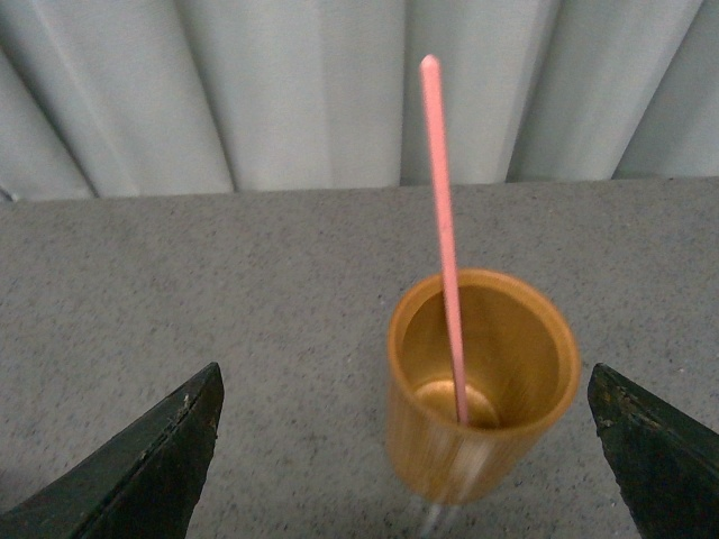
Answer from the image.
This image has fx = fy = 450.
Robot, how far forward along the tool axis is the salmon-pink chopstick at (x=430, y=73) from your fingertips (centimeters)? 11.6 cm more.
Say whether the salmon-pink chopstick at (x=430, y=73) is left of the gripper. nope
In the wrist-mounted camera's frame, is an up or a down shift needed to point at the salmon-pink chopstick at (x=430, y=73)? The answer is up.
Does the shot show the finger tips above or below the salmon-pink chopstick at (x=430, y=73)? The finger tips appear below the salmon-pink chopstick at (x=430, y=73) in the shot.
